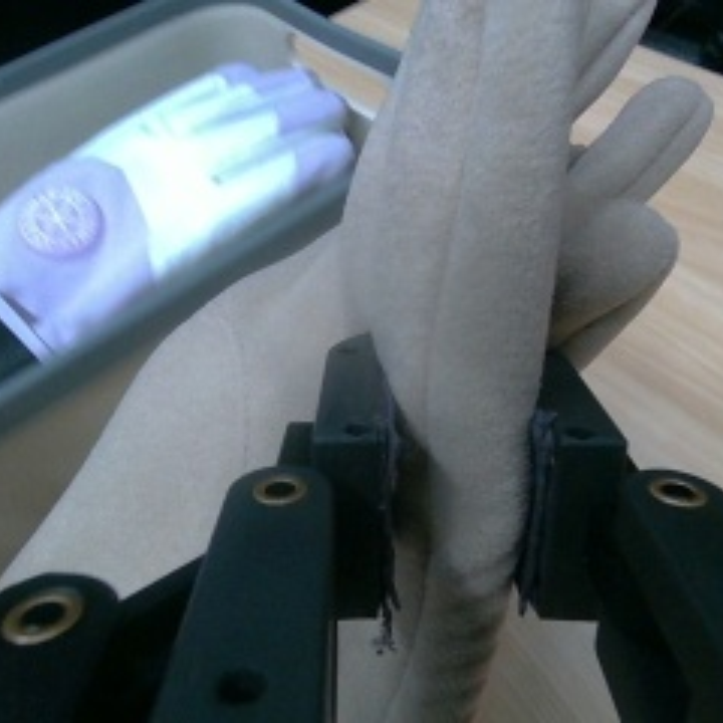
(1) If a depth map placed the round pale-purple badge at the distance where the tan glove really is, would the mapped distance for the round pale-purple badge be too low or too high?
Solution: too low
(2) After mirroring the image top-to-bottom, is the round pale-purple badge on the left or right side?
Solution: left
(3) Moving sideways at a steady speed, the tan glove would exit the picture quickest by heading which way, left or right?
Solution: right
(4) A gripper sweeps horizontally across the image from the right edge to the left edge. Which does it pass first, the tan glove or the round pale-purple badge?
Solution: the tan glove
